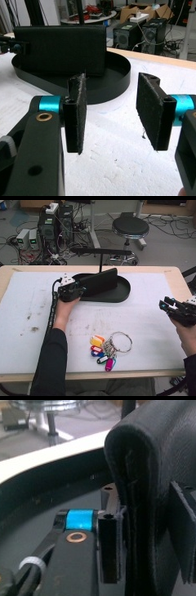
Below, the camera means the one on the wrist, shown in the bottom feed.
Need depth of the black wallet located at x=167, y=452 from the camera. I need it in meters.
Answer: Somewhere near 0.092m.
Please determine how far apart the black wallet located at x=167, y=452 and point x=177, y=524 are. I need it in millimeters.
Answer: About 29mm.
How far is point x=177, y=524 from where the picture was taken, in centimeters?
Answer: 8.7cm, roughly.
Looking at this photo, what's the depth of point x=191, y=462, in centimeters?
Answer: Somewhere near 14.7cm.
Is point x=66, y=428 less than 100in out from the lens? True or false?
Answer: True
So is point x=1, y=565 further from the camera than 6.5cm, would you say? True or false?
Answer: True
